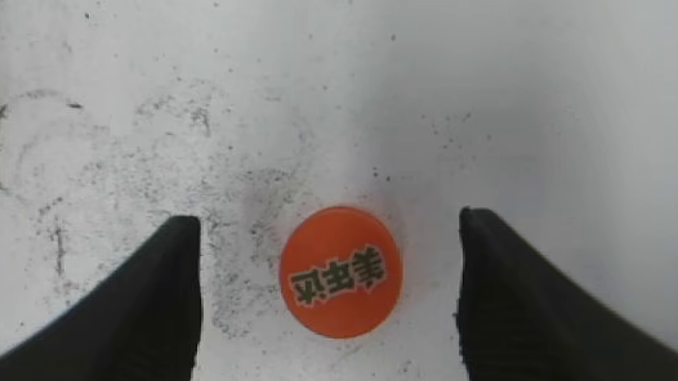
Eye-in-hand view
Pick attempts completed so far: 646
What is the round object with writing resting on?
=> It is resting on a pale surface marked with dark specks and smudges.
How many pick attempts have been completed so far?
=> 646 pick attempts
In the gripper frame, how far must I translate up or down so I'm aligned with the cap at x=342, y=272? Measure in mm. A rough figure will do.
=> 15 mm down
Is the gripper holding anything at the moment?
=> No, its two dark fingers are apart and aren't holding anything.
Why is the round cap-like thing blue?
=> It isn't blue; it's orange-red.
